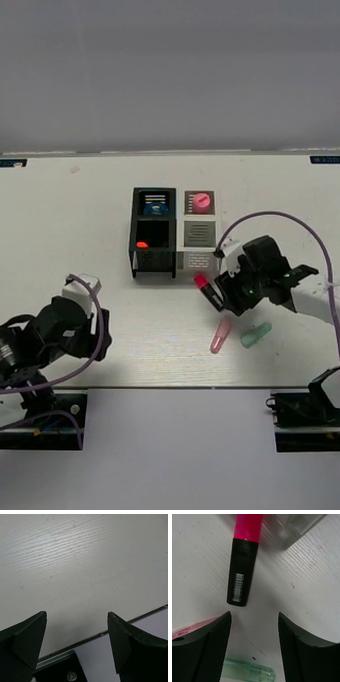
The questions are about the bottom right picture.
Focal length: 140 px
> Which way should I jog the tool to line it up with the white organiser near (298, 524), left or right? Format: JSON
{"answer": "right"}
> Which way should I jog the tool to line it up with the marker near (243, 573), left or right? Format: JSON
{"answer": "left"}
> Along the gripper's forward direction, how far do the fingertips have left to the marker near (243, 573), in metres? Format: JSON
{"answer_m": 0.034}
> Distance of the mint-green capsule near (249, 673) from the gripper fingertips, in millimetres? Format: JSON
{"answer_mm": 91}
